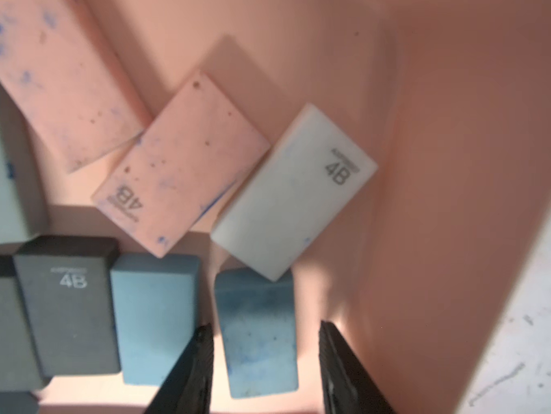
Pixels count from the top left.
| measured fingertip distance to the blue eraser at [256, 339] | 4 millimetres |
